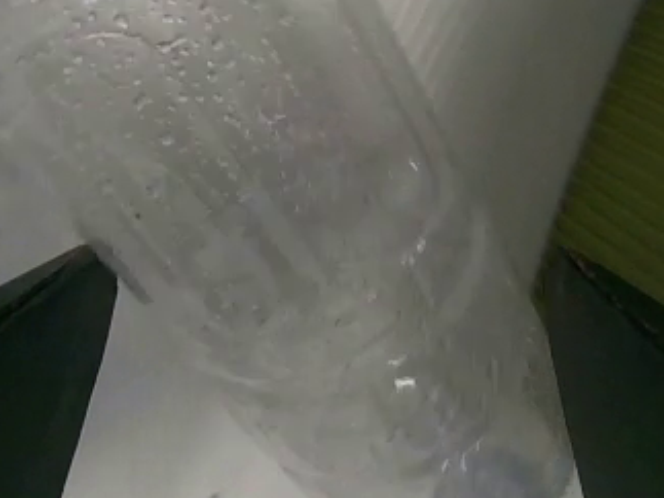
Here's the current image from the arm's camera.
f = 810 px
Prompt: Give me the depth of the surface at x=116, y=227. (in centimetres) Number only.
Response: 17.1

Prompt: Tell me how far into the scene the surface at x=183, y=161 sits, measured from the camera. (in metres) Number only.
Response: 0.167

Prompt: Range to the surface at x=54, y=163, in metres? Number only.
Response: 0.161

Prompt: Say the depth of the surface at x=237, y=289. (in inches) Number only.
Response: 7.2

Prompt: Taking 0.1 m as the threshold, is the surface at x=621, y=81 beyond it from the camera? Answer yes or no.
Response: yes

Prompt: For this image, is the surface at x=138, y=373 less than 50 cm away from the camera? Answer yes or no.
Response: yes

